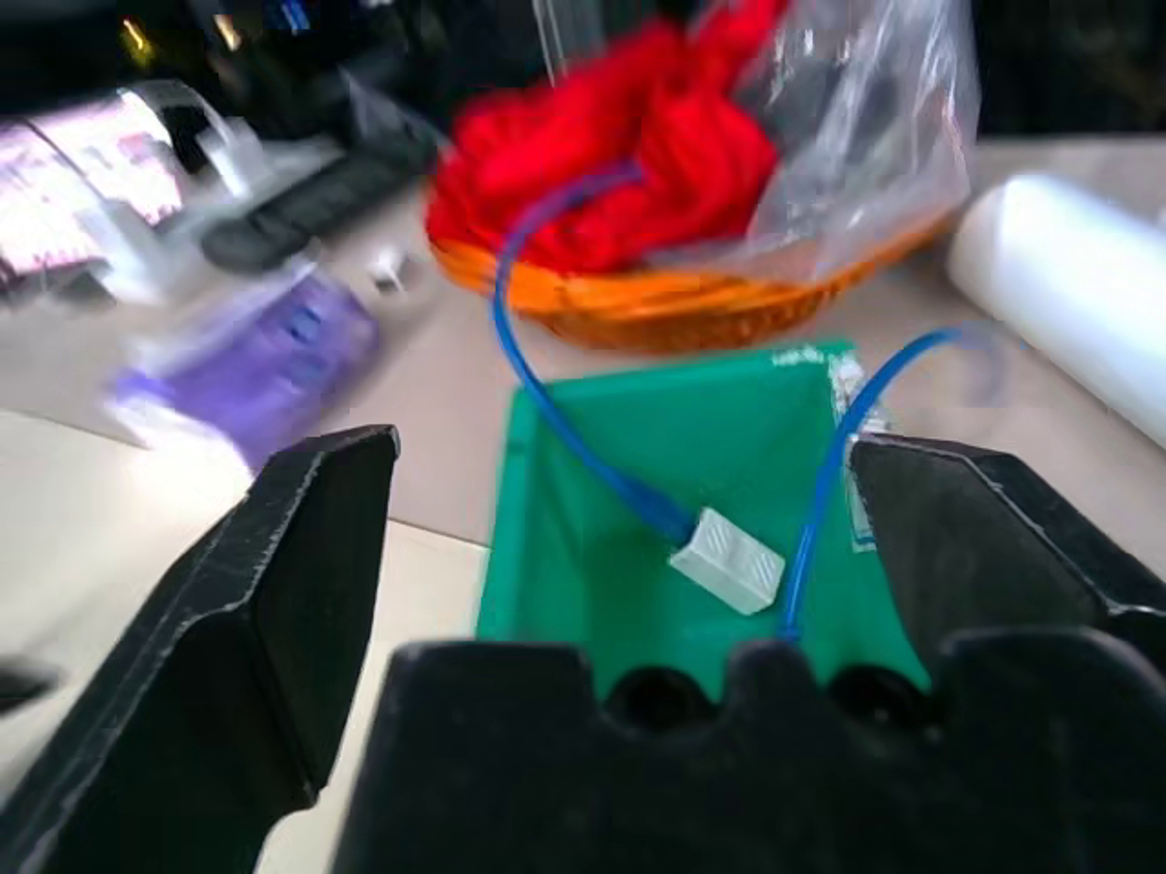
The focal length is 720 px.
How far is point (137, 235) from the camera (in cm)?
60.1
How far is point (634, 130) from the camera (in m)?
0.362
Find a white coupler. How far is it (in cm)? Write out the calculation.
Location: (727, 559)
Edge pixels: (691, 537), (775, 595)
Span in the image = sqrt((775 - 691)**2 + (595 - 537)**2) = 102 px
Actual span ~ 3.3 cm
Depth = focal length * actual span / span in the image = 720 * 3.3 / 102 = 23.3 cm
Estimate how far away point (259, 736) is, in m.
0.062
